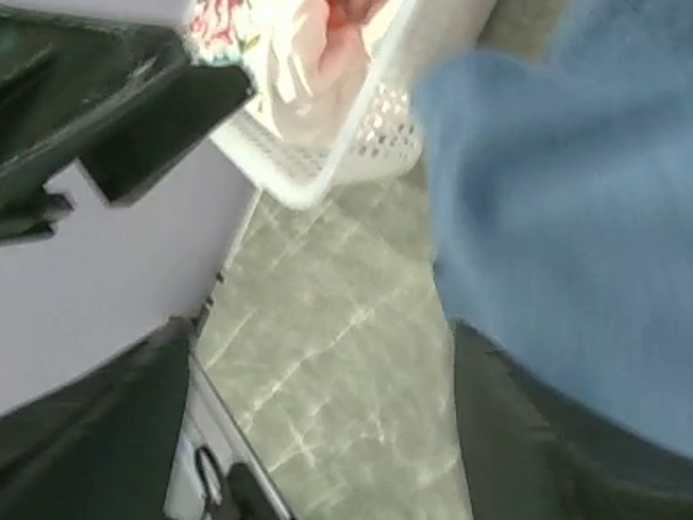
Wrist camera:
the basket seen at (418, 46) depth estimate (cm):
41.8
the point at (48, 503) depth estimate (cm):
7.8
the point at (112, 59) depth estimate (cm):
18.9
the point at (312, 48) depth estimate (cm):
47.1
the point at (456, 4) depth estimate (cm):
42.6
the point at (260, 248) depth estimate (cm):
65.7
